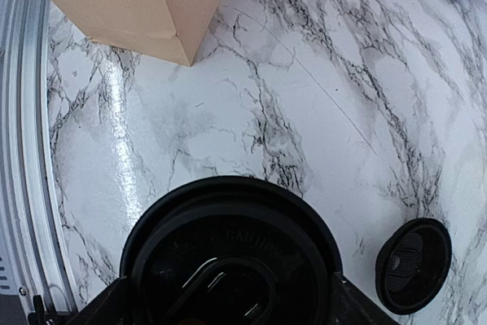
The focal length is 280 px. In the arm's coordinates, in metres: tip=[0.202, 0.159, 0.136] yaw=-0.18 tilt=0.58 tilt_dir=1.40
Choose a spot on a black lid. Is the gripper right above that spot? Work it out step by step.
Black lid: at (230, 261)
Spot straight below the gripper: (229, 295)
Offset right in the image: about 0.000 m
Offset up in the image: about 0.015 m
Image right, in the arm's axes = (cos(yaw), sin(yaw)) = (cos(-0.18), sin(-0.18)) = (0.984, -0.179)
Image up, in the arm's axes = (-sin(yaw), cos(yaw)) = (0.179, 0.984)
Move = offset right * image right + offset up * image up = 0.000 * (0.984, -0.179) + 0.015 * (0.179, 0.984) = (0.003, 0.015) m
Target = tip + move = (0.202, 0.159) + (0.003, 0.015) = (0.205, 0.174) m
Length of the move = sqrt(0.003^2 + 0.015^2) = 0.015 m
Lined up (within 0.02 m)? 0.015 < 0.02, so yes
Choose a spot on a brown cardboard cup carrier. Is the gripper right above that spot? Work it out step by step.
Brown cardboard cup carrier: at (152, 7)
Spot straight below the gripper: (229, 295)
Offset right in the image: about -0.044 m
Offset up in the image: about 0.146 m
Image right, in the arm's axes = (cos(yaw), sin(yaw)) = (cos(-0.18), sin(-0.18)) = (0.984, -0.179)
Image up, in the arm's axes = (-sin(yaw), cos(yaw)) = (0.179, 0.984)
Move = offset right * image right + offset up * image up = -0.044 * (0.984, -0.179) + 0.146 * (0.179, 0.984) = (-0.017, 0.152) m
Target = tip + move = (0.202, 0.159) + (-0.017, 0.152) = (0.185, 0.311) m
Length of the move = sqrt((-0.017)^2 + 0.152^2) = 0.153 m
Lined up (within 0.02 m)? 0.153 >= 0.02, so no
